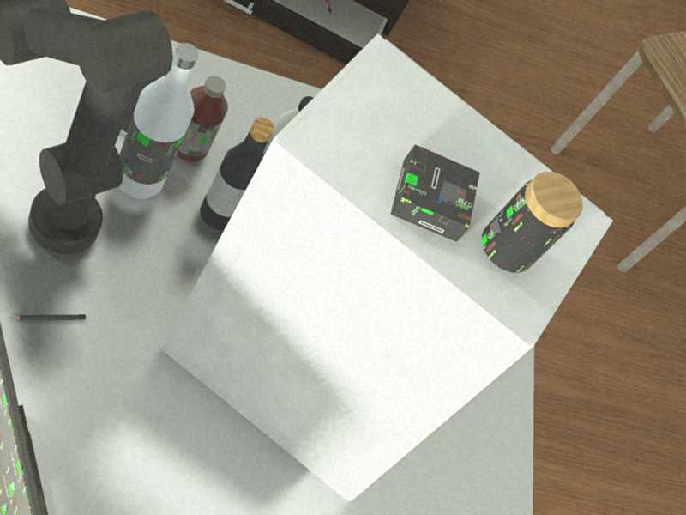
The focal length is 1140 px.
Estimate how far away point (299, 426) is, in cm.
151.2
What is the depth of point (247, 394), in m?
1.533
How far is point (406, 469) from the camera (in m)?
1.628
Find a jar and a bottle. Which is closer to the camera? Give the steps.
Jar: at (532, 221), depth ≈ 111.4 cm
Bottle: at (158, 127), depth ≈ 153.9 cm
Comparison: 111.4 < 153.9
Closer: jar
